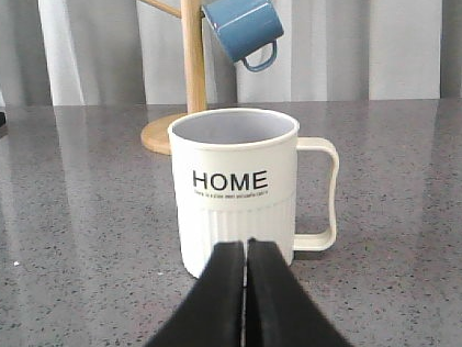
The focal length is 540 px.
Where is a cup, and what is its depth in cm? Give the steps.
Position in the image: (245, 24)
Opposite edges: (221, 43), (277, 15)
Span in pixels = √((277 − 221)² + (43 − 15)²) = 63 px
Physical span ≈ 6.7 cm
Depth = focal length × physical span ÷ span in pixels = 540 × 6.7 ÷ 63 = 57.4 cm
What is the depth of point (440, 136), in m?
0.607
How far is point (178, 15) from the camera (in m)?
0.584
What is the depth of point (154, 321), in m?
0.317
